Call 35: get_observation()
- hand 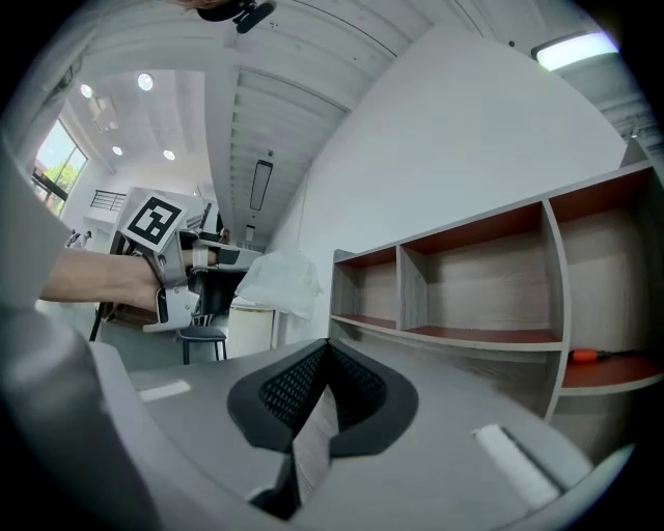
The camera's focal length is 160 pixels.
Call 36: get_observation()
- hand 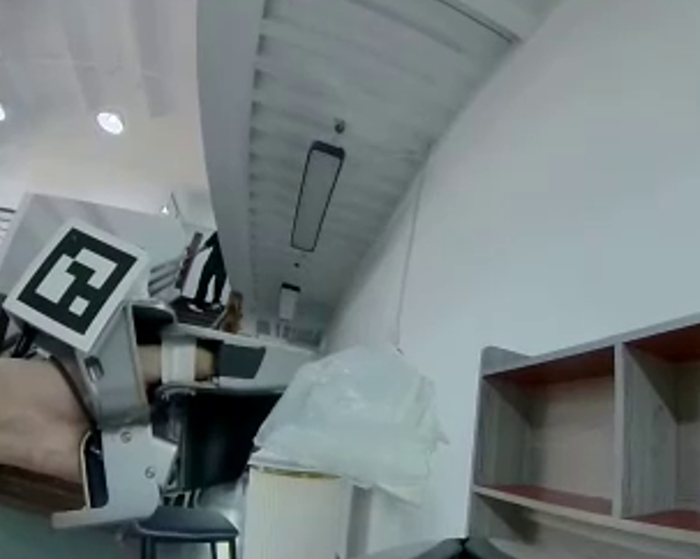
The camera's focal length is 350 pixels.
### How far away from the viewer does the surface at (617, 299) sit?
approx. 407 mm

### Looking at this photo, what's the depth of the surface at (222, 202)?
approx. 2353 mm

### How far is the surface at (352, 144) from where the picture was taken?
approx. 1861 mm

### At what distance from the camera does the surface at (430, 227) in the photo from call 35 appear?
approx. 370 mm

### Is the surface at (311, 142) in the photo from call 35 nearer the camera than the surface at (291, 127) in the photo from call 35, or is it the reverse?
the surface at (291, 127) in the photo from call 35

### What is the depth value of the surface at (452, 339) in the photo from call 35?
approx. 188 mm

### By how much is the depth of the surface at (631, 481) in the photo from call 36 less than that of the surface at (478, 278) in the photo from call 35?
42 mm

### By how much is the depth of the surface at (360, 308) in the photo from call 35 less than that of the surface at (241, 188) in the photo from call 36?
1770 mm

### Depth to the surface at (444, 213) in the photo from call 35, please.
approx. 336 mm

